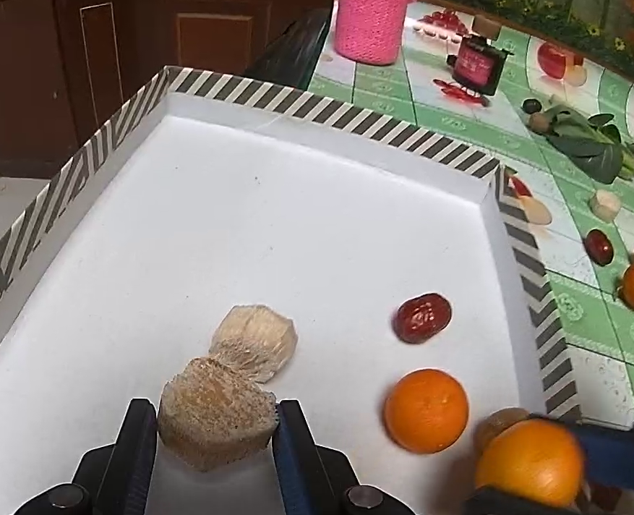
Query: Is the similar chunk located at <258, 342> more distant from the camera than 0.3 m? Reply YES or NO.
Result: NO
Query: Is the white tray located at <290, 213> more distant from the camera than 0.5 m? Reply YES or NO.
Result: NO
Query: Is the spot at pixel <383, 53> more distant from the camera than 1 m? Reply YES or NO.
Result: NO
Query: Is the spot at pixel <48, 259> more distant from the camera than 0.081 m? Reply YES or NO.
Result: YES
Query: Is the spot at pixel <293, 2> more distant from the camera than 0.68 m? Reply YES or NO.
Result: YES
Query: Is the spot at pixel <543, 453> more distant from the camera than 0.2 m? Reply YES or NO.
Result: NO
